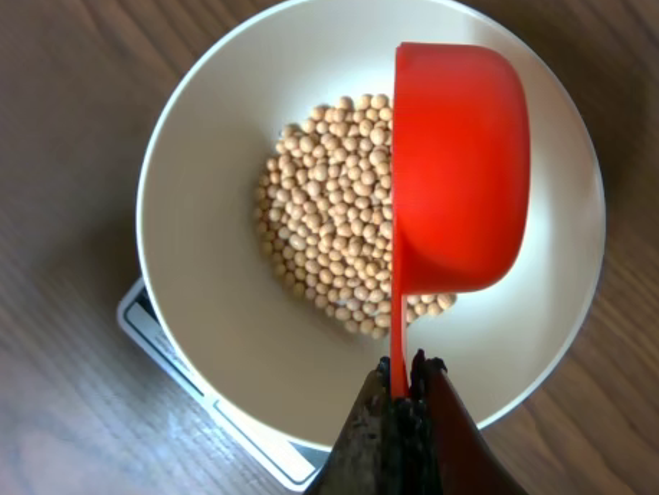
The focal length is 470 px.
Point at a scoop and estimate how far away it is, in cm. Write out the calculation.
Position in the image: (462, 148)
Endpoints: (393, 220), (523, 221)
Span in the image = √((523 - 393)² + (221 - 220)²) = 130 px
Actual span ≈ 2.7 cm
Depth = focal length × actual span / span in the image = 470 × 2.7 / 130 = 9.8 cm
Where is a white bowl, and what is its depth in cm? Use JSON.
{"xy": [305, 55], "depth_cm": 18.4}
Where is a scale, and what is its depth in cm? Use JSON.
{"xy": [292, 462], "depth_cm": 26.2}
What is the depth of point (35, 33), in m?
0.272
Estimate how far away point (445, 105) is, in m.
0.093
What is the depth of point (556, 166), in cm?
17.1
